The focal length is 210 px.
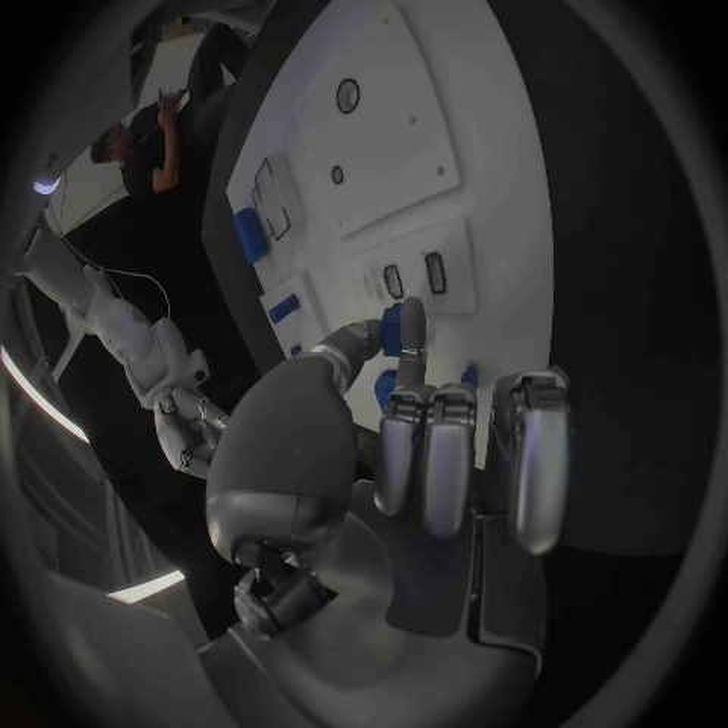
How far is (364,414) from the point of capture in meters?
0.317

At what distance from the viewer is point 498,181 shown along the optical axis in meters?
0.085

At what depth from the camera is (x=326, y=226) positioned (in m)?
0.181

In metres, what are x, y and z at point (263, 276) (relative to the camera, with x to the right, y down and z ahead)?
(-0.174, -0.119, 0.310)

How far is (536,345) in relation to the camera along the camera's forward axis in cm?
11.4

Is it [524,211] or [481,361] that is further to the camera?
[481,361]

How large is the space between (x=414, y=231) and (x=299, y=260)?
0.506ft

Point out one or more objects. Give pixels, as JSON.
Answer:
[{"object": "small blue plastic peg", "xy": [393, 329]}]

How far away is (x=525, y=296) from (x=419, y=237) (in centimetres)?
7.6

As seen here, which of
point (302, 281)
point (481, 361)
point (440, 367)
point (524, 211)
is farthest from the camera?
point (302, 281)

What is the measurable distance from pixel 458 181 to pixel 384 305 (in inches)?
4.00

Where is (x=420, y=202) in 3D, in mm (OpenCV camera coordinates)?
(36, -88, 120)

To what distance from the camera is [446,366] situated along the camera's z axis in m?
0.176

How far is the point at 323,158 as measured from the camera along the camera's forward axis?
0.441 feet

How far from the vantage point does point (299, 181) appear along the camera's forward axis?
0.557ft

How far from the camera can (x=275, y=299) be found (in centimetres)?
28.9

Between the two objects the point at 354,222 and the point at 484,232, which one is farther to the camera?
the point at 354,222

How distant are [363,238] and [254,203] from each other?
0.189 meters
